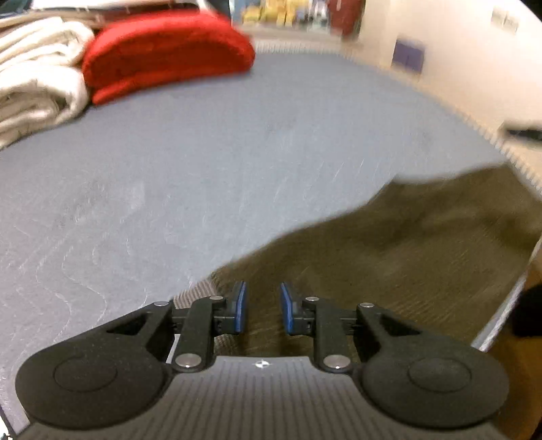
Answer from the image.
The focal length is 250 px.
The camera's distance to the point at 271,77 comes out to 32.8 inches.
Between the point at 239,87 and the point at 322,160, the object deeper in the scene is the point at 239,87.
The point at 97,217 has a depth from the camera of 14.4 inches.
In the depth comparison of the point at 94,167 and the point at 473,150, the closer one is the point at 94,167.
